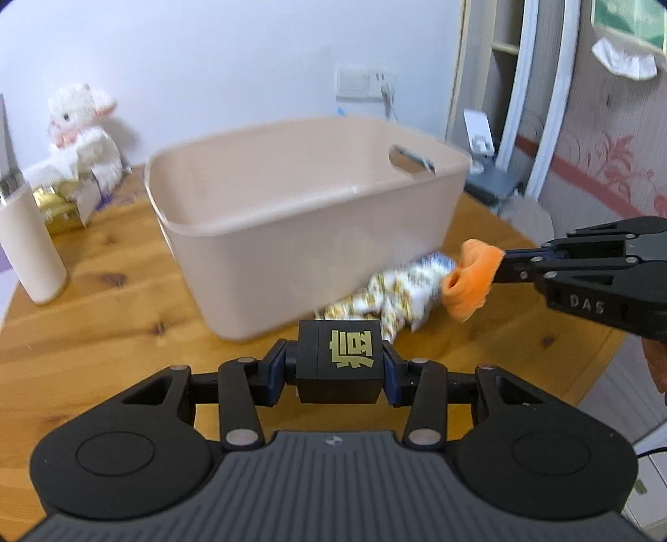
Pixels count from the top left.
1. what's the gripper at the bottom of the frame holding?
It's holding a black block with a gold marking on the front.
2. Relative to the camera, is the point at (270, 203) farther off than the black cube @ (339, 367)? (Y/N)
Y
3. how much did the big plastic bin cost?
Can't tell the price of the bin from a photo.
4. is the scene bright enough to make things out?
Yes, it's well lit
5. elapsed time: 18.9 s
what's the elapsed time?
18.9 s
